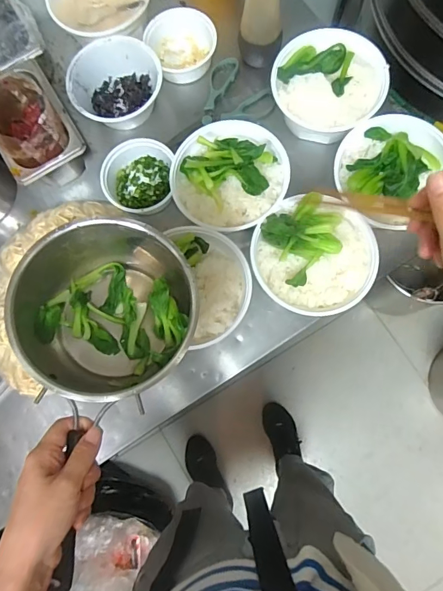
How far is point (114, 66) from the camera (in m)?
0.652
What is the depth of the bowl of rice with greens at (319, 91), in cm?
64.7
